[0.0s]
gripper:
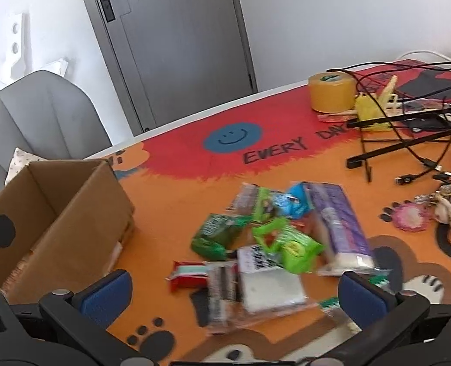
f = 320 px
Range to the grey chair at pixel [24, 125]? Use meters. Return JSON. {"answer_m": 0.87}
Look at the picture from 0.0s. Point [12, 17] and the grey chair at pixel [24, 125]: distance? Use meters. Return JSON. {"answer_m": 1.12}
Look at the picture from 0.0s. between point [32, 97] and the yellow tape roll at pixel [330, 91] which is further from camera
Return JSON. {"answer": "point [32, 97]"}
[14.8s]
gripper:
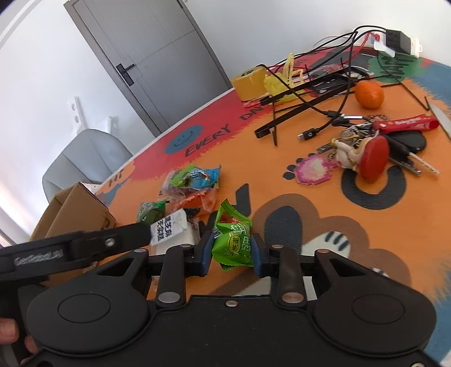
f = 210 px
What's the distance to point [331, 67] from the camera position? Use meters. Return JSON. {"answer_m": 0.33}
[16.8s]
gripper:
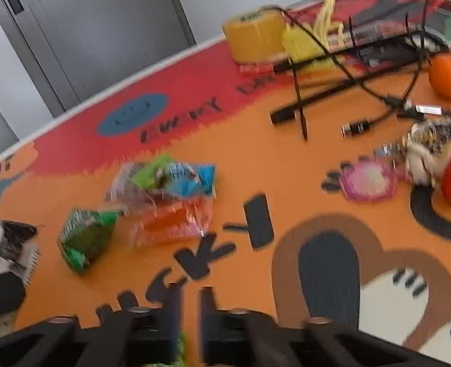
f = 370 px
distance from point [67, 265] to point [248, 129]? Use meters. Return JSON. {"answer_m": 0.20}
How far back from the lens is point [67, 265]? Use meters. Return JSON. {"answer_m": 0.26}
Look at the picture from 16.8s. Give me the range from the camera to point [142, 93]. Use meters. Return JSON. {"answer_m": 0.48}
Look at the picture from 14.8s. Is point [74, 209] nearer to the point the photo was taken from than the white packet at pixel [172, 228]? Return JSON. {"answer": false}
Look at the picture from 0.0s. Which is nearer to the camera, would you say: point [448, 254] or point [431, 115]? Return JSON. {"answer": "point [448, 254]"}
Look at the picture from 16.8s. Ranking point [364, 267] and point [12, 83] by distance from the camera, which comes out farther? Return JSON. {"answer": "point [12, 83]"}
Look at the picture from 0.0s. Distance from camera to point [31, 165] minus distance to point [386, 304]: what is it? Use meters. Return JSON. {"answer_m": 0.30}
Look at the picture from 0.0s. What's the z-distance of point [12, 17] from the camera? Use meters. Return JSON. {"answer_m": 1.40}
